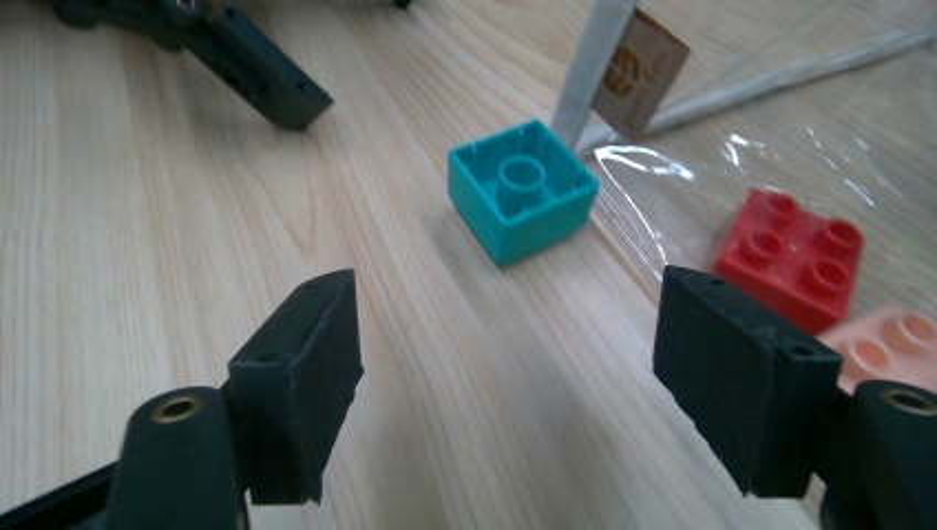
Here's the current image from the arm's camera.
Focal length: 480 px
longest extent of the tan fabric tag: 3 cm
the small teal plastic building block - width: 4 cm
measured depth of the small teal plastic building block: 14 cm
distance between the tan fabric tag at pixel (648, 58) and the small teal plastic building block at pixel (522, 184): 5 cm
